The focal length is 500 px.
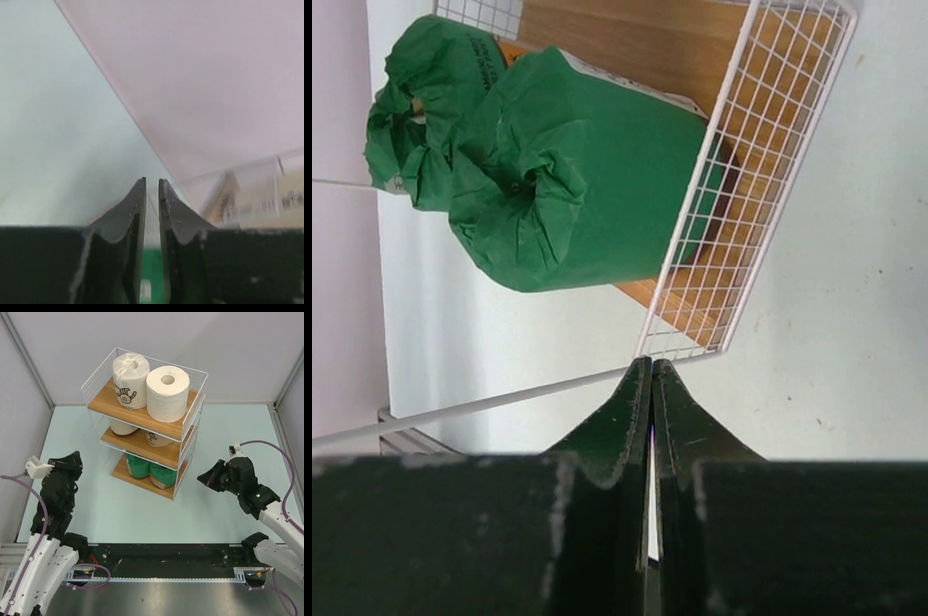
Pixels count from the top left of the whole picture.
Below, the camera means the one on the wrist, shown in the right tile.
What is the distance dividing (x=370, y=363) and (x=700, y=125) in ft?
2.208

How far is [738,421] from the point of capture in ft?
0.996

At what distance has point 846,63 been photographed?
23.9 cm

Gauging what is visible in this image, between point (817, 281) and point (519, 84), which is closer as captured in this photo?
point (519, 84)

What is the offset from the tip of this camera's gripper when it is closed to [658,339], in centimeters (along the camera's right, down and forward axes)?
(1.5, 0.5, 20.2)

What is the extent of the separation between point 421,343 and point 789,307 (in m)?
0.517

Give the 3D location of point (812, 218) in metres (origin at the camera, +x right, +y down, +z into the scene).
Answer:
(0.100, -0.047, 0.259)

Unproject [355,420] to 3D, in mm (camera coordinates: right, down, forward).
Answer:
(-379, 161, 767)

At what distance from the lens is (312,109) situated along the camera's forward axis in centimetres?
70.6

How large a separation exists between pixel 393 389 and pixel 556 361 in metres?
0.413

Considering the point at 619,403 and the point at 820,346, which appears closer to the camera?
the point at 619,403

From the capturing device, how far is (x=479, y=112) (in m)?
0.260

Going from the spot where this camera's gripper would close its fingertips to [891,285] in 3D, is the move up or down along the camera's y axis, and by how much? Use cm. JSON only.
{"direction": "up", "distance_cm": 2.6}

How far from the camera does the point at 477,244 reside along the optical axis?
0.829 feet

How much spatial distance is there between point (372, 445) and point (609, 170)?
72.6 centimetres

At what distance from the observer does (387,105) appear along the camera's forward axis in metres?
0.318

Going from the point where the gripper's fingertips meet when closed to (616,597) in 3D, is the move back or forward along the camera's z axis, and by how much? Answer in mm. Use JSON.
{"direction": "back", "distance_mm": 89}

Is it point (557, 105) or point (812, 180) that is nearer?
point (557, 105)

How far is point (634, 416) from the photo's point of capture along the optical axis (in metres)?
0.098

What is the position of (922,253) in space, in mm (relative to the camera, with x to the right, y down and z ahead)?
(137, -25, 221)

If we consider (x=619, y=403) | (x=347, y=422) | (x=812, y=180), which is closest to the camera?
(x=619, y=403)

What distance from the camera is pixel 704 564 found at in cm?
3.2

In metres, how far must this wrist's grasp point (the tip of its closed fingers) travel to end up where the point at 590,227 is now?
0.091

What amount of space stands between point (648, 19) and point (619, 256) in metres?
0.199

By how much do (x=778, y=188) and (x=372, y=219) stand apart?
66.3 centimetres

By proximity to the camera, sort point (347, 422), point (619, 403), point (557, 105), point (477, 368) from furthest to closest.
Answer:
1. point (347, 422)
2. point (477, 368)
3. point (557, 105)
4. point (619, 403)

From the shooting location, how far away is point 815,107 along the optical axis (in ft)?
0.820
